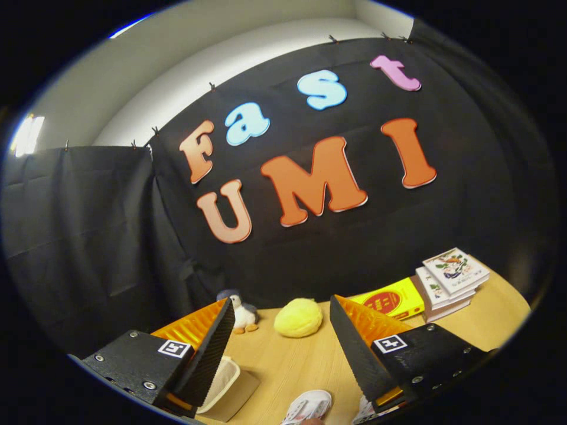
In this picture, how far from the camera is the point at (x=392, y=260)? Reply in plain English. It's roughly 0.676 meters from the lens.
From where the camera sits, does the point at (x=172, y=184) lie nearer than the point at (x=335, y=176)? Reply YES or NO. NO.
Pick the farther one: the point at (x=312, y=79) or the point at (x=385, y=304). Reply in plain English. The point at (x=312, y=79) is further.
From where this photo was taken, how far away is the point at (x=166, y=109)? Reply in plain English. Roughly 1.036 meters.
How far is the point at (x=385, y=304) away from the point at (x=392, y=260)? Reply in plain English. The distance is about 0.252 meters.
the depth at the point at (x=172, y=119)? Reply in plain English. The point at (x=172, y=119) sits about 0.998 meters away.
